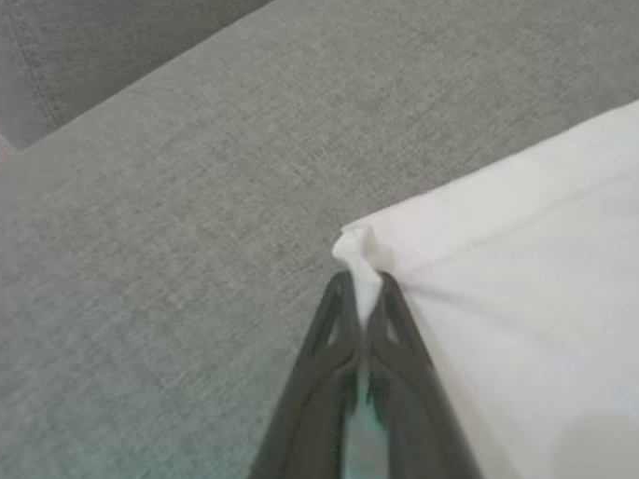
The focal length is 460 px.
How much distance separates the camera from the surface at (122,137)? Answer: approximately 13.5 cm
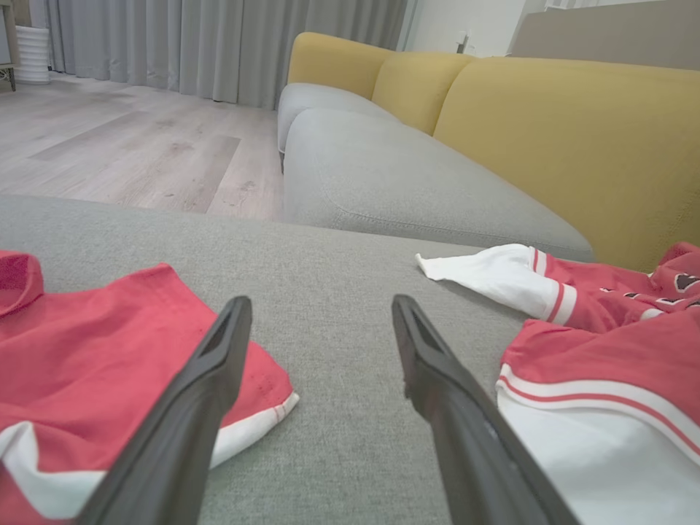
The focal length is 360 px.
How much distance separates the camera from the surface at (119,265)? Answer: approximately 23.6 cm
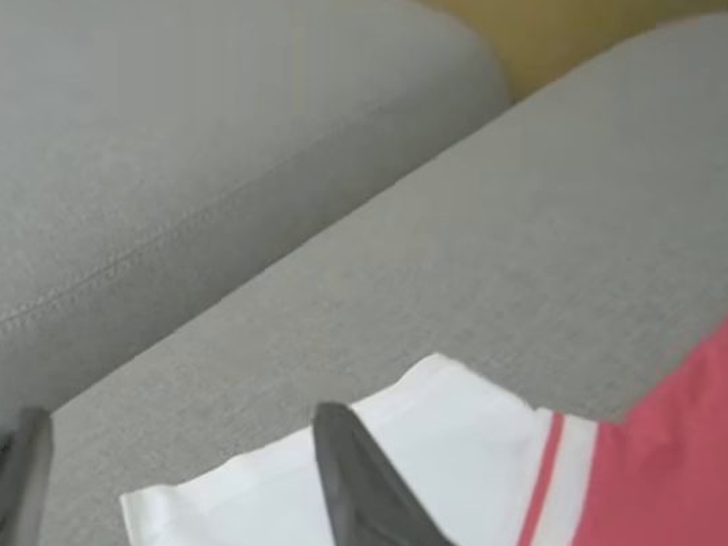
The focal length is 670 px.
How much distance separates the camera from the surface at (549,322)? Answer: approximately 29.0 cm
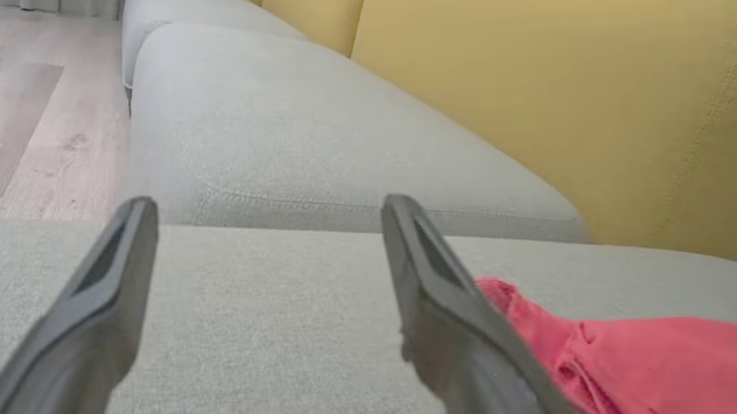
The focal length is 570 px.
How much distance separates the camera from the surface at (690,397)? Answer: approximately 29.0 cm
